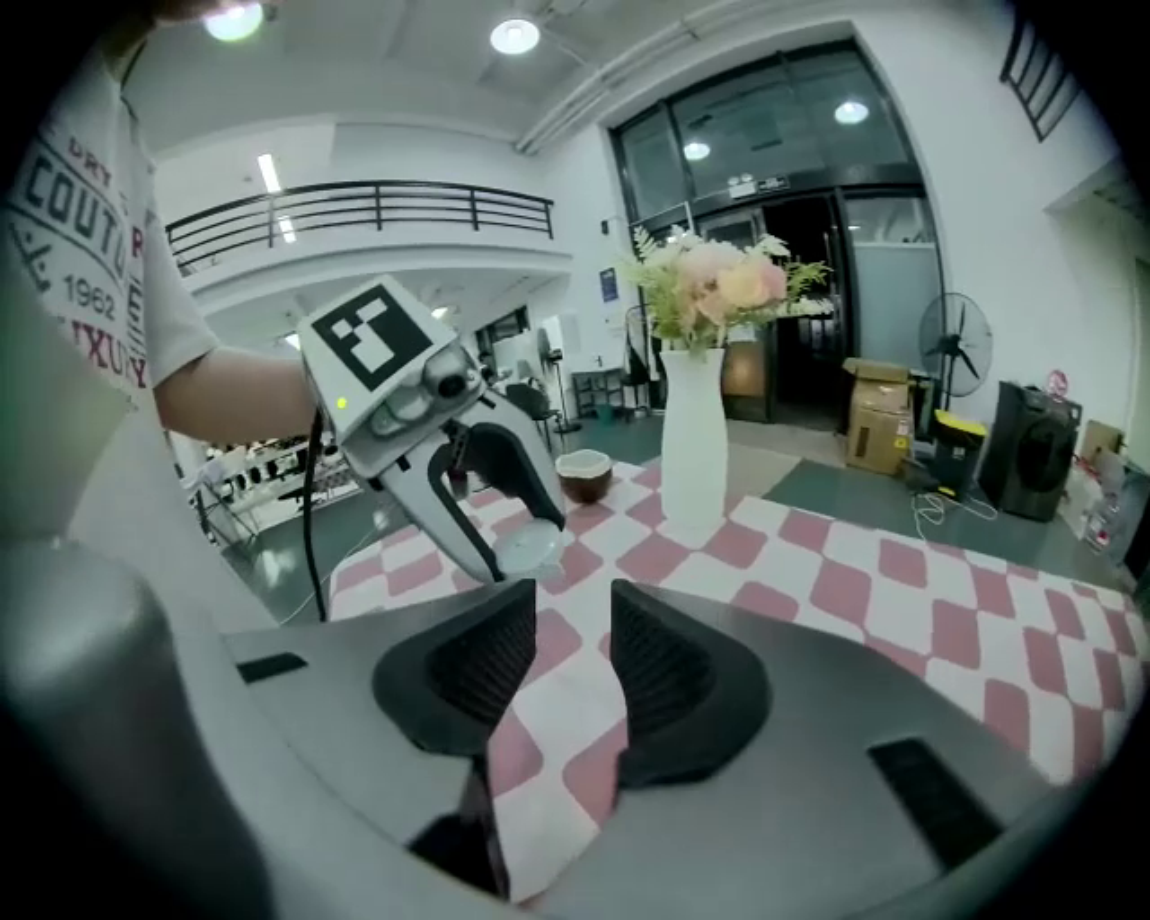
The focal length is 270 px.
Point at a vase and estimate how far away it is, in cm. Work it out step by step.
Location: (692, 423)
Edge pixels: (663, 439), (726, 439)
Span in pixels = 726 - 663 = 63 px
True span ≈ 8.2 cm
Distance from the camera = focal length * true span / span in pixels = 270 * 8.2 / 63 = 35.1 cm
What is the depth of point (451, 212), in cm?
246.6
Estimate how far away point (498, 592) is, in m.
0.086
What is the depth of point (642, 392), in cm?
355.6
